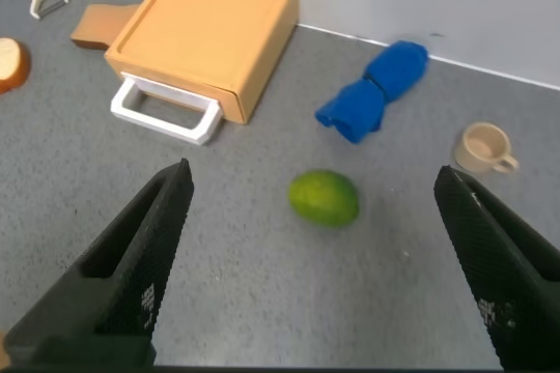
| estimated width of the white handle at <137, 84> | 62 millimeters |
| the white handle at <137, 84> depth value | 466 millimeters |
